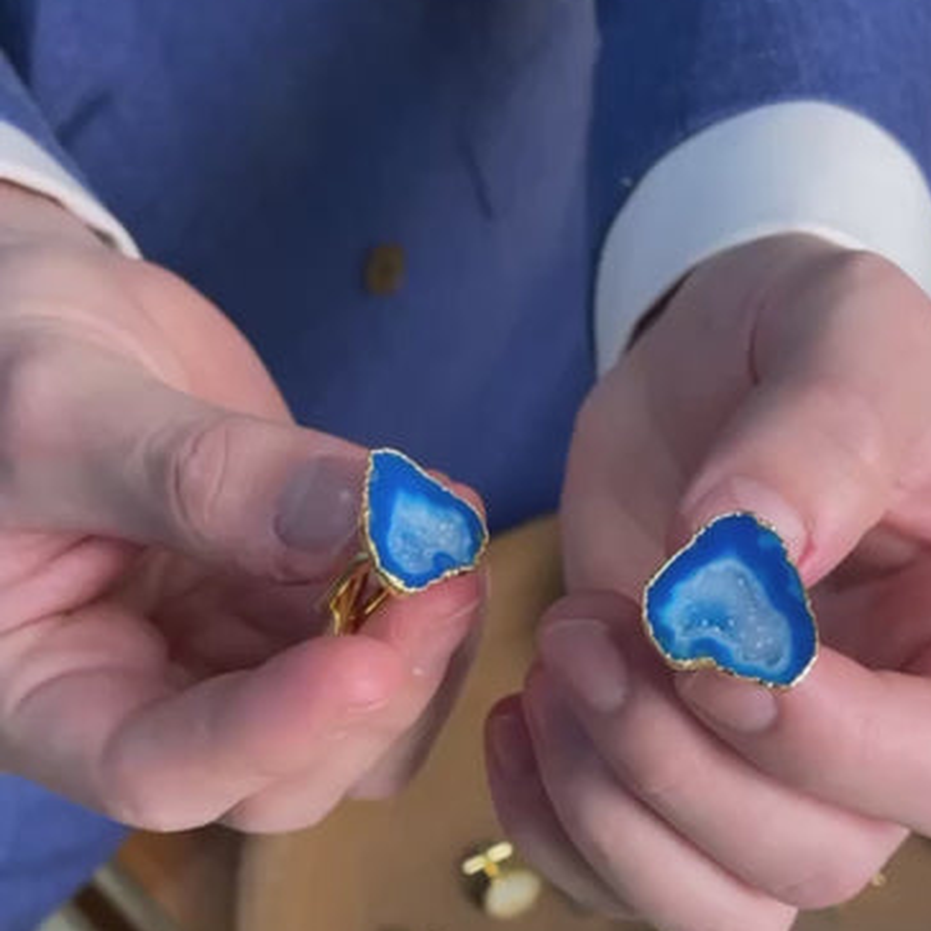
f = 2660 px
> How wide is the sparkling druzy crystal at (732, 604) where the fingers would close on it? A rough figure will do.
26 millimetres
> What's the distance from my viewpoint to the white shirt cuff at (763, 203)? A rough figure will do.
530 millimetres
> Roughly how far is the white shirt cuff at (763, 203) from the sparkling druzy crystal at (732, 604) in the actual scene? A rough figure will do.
125 millimetres
